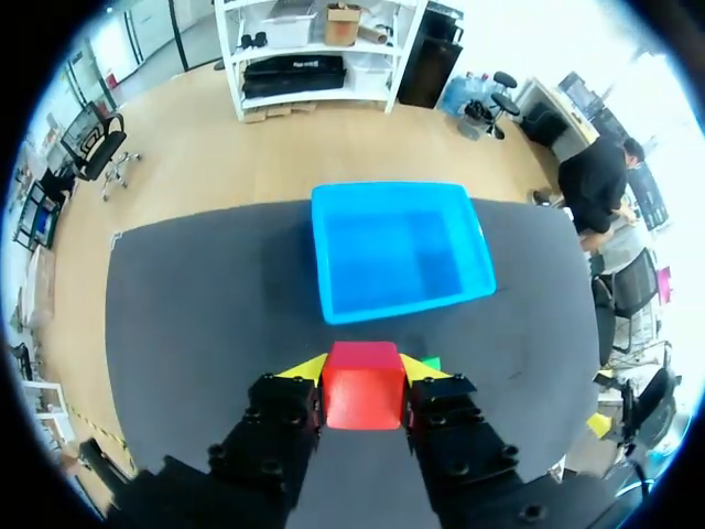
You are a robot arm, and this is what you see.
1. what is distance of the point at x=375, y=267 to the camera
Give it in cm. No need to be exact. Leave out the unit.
33
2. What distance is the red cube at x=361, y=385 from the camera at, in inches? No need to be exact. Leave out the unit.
3
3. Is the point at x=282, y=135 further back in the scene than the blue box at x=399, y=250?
Yes.
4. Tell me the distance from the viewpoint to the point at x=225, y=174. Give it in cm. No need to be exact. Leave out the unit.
113
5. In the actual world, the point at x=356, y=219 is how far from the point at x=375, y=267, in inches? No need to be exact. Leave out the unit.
3
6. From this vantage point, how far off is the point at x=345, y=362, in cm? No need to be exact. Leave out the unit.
9
